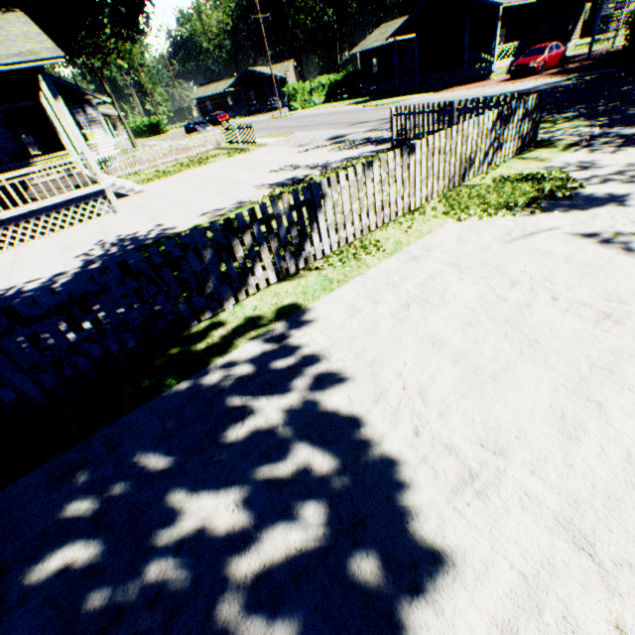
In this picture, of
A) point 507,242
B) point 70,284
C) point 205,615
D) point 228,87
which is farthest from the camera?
point 228,87

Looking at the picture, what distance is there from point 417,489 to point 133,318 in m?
3.79

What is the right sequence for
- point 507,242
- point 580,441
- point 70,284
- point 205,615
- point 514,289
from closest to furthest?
point 205,615
point 580,441
point 70,284
point 514,289
point 507,242

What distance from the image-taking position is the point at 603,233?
15.3 feet

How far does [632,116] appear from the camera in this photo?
9.29 metres

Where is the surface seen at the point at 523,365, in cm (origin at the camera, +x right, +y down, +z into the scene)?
(200, 47, 308)

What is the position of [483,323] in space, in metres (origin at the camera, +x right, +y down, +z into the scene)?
(1.90, 0.07, 3.64)

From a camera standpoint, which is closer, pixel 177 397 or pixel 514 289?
pixel 177 397

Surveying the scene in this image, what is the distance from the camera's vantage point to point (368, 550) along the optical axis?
2127mm

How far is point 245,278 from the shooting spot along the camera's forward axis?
4.87 m

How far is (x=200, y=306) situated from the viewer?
4.60 m

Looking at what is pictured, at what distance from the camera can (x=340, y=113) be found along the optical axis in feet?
89.6

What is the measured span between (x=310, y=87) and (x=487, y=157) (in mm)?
41304

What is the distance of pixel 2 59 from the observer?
873 cm

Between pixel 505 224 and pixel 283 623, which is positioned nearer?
pixel 283 623

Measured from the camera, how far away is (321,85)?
41.1 m

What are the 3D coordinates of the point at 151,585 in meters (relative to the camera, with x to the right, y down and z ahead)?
(-1.15, 1.86, 2.20)

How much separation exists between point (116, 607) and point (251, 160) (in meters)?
17.4

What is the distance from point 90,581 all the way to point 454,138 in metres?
8.39

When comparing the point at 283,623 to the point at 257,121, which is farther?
the point at 257,121

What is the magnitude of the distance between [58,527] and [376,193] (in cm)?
609

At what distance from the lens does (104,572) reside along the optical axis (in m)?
2.31

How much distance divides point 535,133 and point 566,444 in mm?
9359
